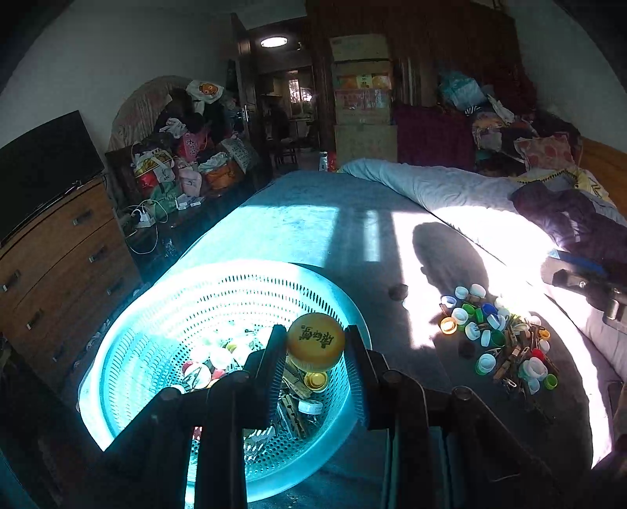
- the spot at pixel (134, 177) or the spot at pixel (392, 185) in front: the spot at pixel (392, 185)
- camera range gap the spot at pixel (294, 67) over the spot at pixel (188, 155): 95.0 cm
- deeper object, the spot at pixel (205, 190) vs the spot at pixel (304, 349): the spot at pixel (205, 190)
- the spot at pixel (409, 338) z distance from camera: 36.4 cm
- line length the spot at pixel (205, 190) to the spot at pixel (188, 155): 29.1 cm
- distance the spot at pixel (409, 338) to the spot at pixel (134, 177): 157.8 cm
